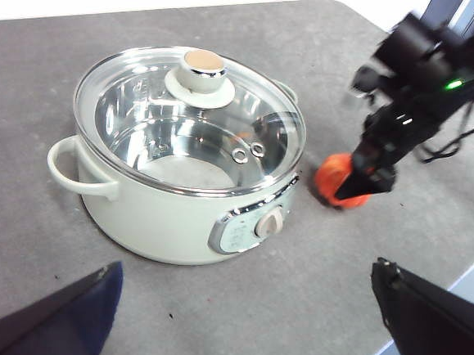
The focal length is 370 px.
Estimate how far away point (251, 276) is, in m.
0.437
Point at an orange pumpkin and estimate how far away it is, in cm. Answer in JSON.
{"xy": [335, 169], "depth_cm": 50.5}
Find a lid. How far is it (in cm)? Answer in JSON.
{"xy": [174, 141], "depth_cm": 50.9}
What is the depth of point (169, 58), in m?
0.451
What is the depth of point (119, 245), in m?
0.428
